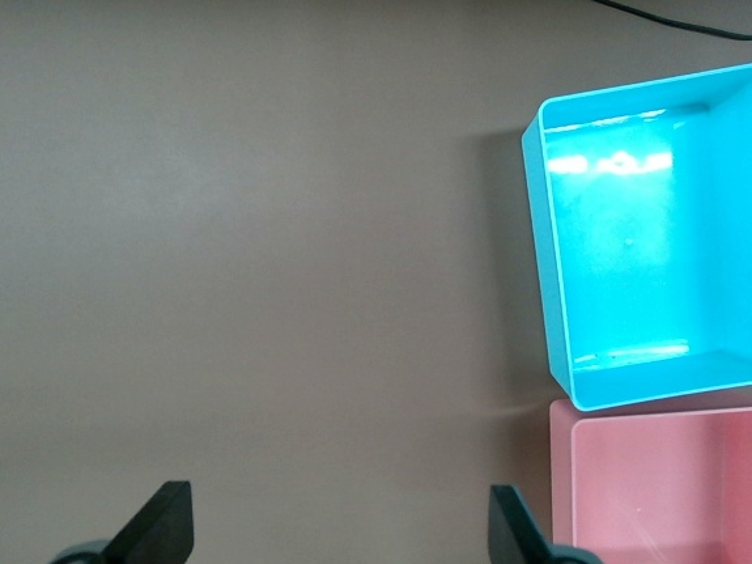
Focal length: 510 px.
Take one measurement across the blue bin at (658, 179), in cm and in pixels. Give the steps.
Actual span: about 31.5 cm
Edge pixels: (650, 81), (688, 392)
Apparent span = sqrt((688 - 650)^2 + (392 - 81)^2) = 313 px
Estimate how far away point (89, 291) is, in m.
0.62
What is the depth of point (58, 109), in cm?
59.0
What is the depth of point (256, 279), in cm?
61.3
